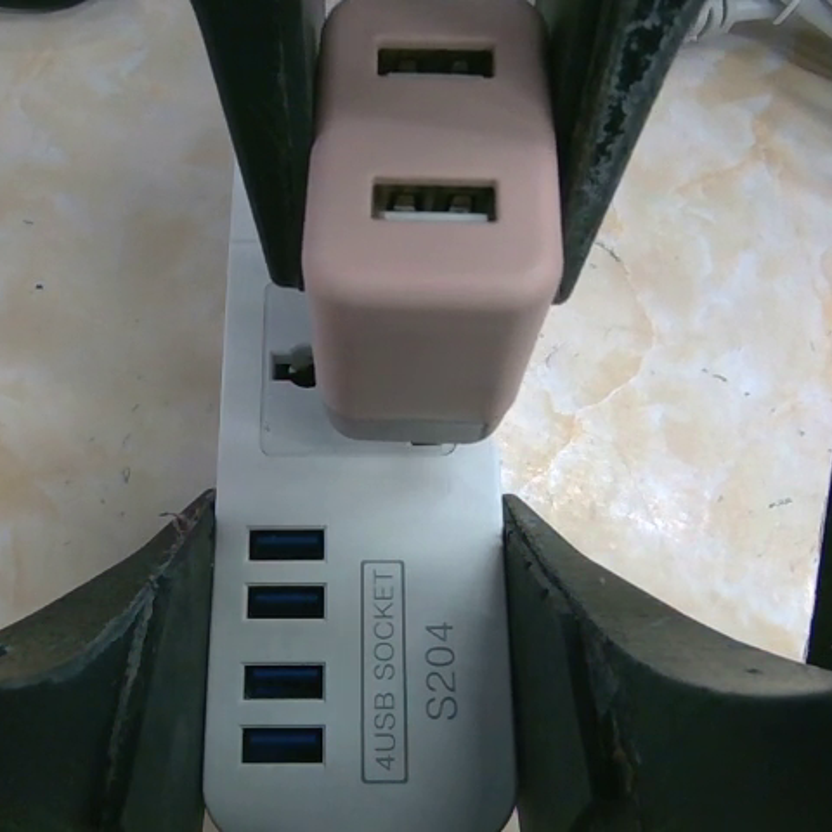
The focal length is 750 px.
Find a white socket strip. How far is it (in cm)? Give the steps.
Location: (389, 761)
Edges: (217, 505), (500, 505)
Size in pixels = 500 - 217 = 283 px
Real size ≈ 4.7 cm
Depth = focal length × real size / size in pixels = 750 × 4.7 / 283 = 12.5 cm
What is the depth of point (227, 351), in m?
0.134
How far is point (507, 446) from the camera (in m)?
0.167
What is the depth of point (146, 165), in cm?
17.9
